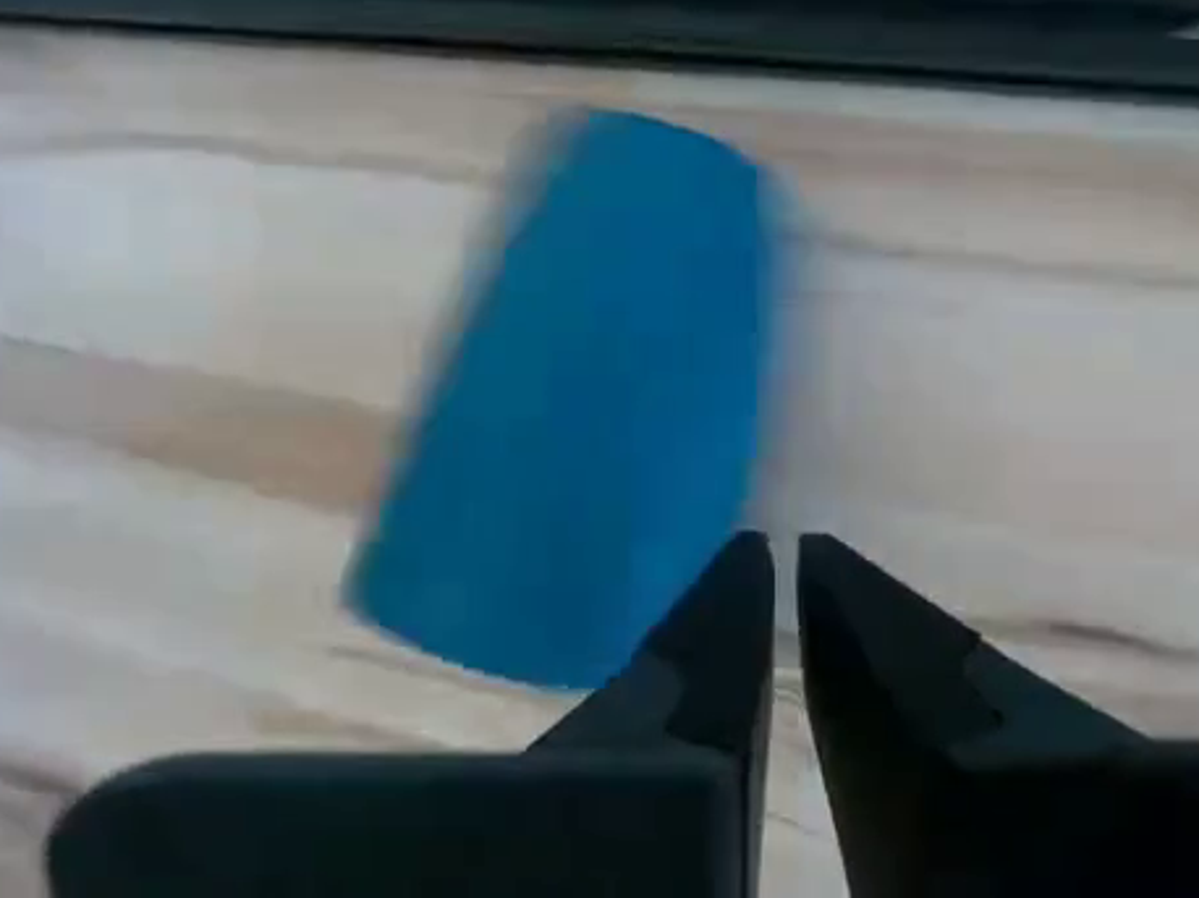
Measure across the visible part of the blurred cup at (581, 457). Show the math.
Actual size ≈ 11.4 cm
Endpoints: (493, 673), (712, 140)
Apparent size = √((712 - 493)² + (673 - 140)²) = 576 px
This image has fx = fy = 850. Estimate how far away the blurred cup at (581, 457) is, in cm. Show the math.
Depth = focal length · actual size / apparent size = 850 · 11.4 / 576 = 16.8 cm
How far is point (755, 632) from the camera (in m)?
0.08
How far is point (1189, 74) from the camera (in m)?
0.17
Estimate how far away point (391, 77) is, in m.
0.24
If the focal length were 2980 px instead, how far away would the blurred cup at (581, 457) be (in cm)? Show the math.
Depth = focal length · actual size / apparent size = 2980 · 11.4 / 576 = 59.0 cm
